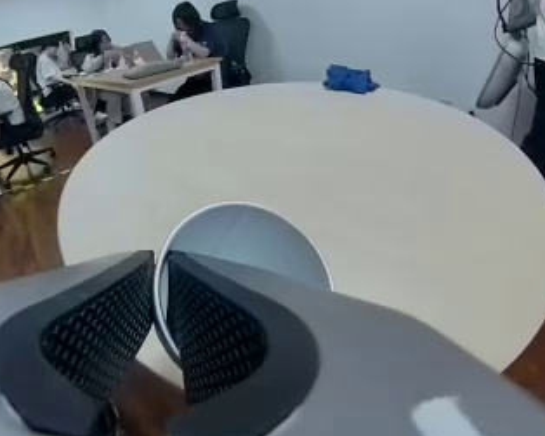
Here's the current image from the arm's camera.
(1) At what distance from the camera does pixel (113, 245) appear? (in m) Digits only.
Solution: 0.269
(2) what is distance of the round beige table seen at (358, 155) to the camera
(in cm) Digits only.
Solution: 45.0
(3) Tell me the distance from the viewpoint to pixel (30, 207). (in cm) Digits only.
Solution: 121.4
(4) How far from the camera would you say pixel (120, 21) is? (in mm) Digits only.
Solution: 2501
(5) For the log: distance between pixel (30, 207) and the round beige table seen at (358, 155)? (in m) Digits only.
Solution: 1.795
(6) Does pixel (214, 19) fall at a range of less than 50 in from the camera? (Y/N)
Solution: N
